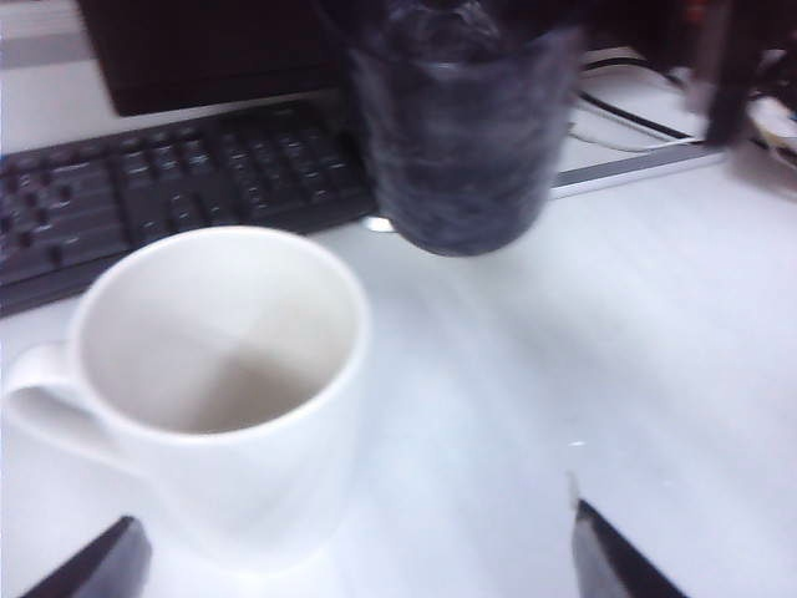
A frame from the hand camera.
Only counting the approach direction, the white cup at pixel (x=218, y=375) is forward of the fingertip plane by 5 inches.
To center on the white cup at pixel (x=218, y=375), the arm must translate left.
Along where the gripper points, the separation between its tips and the black keyboard at pixel (x=163, y=187) is 11 inches.
To line up with the black keyboard at pixel (x=163, y=187), the gripper must shift left.
